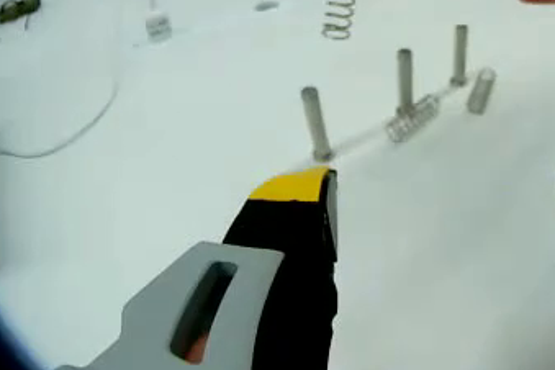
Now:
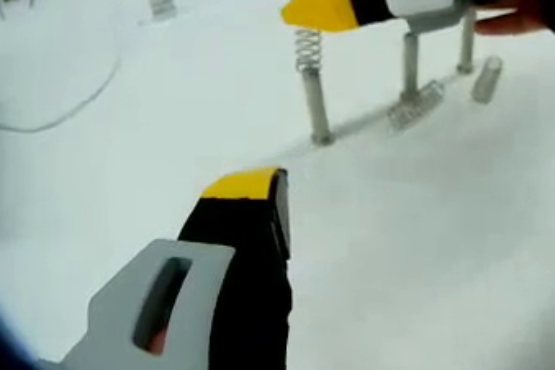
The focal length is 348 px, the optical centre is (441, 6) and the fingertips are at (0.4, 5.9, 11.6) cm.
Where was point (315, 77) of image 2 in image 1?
[314, 97]
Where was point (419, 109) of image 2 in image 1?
[416, 122]
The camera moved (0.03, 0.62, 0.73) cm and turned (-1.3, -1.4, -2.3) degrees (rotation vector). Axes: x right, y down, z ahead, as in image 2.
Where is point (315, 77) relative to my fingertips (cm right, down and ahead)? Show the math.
Same point in image 1: (314, 97)
Lens distortion: too large to triangulate
Estimated depth ≈ 19.7 cm
Right of the camera ≈ -7.6 cm
Down from the camera ≈ 4.3 cm
From the fingertips = (right, down, depth) − fingertips = (-7.6, 4.3, 19.7) − (0.4, 5.9, 11.6) = (-8.0, -1.6, 8.1) cm
Between the fingers? no
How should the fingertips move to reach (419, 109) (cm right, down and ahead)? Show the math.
Same point in image 1: (416, 122)
Lens distortion: small
Corrected for the turn = (416, 122) rotated by (1.3, 1.4, 2.3) degrees = (420, 112)
Shift in y = 112 − 109 = 3 px, too small to triangulate
Estimated depth ≈ 25.9 cm
Right of the camera ≈ -1.7 cm
Down from the camera ≈ 7.9 cm
From the fingertips = (right, down, depth) − fingertips = (-1.7, 7.9, 25.9) − (0.4, 5.9, 11.6) = (-2.1, 2.0, 14.3) cm
Between the fingers? no
